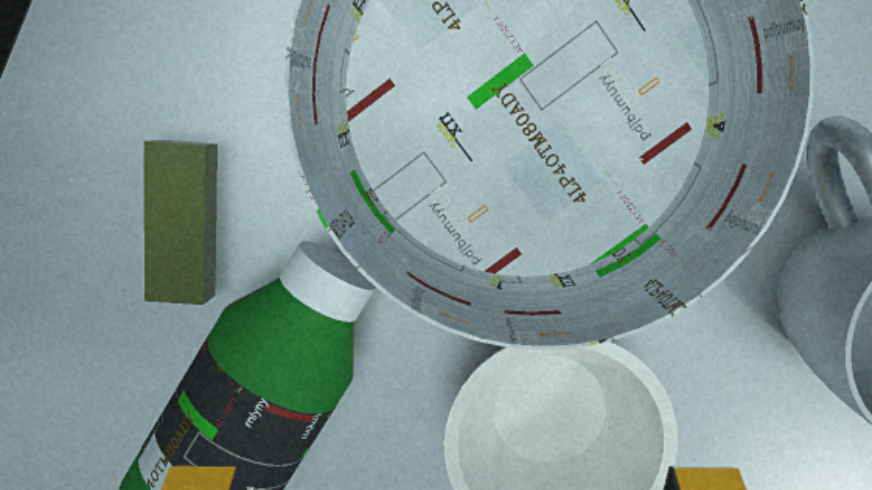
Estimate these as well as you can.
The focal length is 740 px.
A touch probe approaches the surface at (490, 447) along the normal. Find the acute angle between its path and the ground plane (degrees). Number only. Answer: 31
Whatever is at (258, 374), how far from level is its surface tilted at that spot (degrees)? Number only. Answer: 6
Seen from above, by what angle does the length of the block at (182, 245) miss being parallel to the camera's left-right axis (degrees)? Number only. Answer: 86
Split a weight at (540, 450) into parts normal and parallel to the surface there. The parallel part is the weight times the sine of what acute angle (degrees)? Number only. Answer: 0
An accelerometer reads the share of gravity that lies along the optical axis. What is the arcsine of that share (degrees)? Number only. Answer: 80
